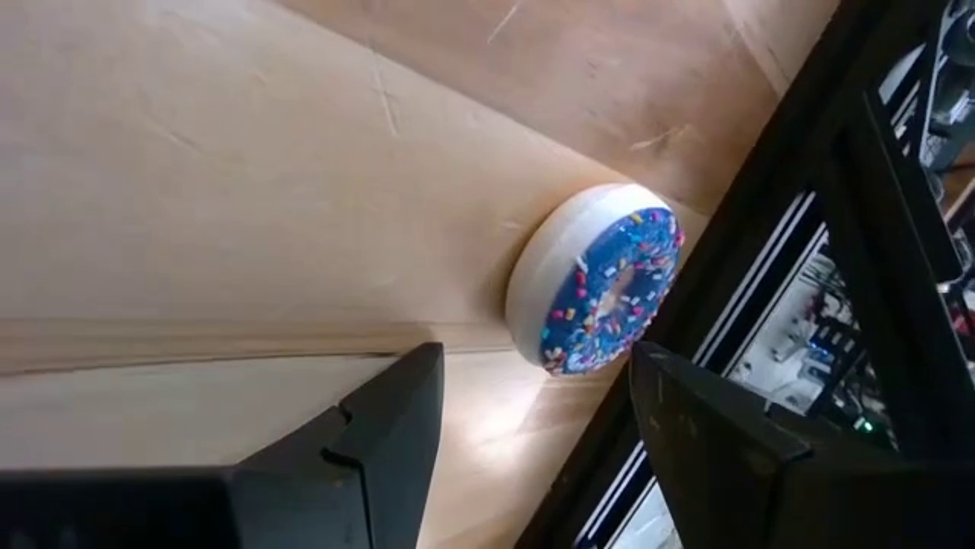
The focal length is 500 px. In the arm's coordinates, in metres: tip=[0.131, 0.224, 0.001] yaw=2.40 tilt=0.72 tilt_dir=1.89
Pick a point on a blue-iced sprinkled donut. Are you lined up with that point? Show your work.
Blue-iced sprinkled donut: pixel (600, 282)
Going straight down, the gripper lands at: (480, 304)
Offset right in the picture ≈ 0.022 m
Offset up in the picture ≈ 0.009 m
Picture right, in the arm's axes = (cos(yaw), sin(yaw)) = (cos(2.40), sin(2.40)) = (-0.737, 0.675)
Picture up, in the arm's axes = (-sin(yaw), cos(yaw)) = (-0.675, -0.737)
Move = offset right · picture right + offset up · picture up = 0.022 · (-0.737, 0.675) + 0.009 · (-0.675, -0.737) = (-0.022, 0.008) m
Target = tip + move = (0.131, 0.224) + (-0.022, 0.008) = (0.109, 0.232) m
Distance to move = √((-0.022)² + 0.008²) = 0.023 m
Lined up (within 0.02 m)? 0.023 ≥ 0.02, so no
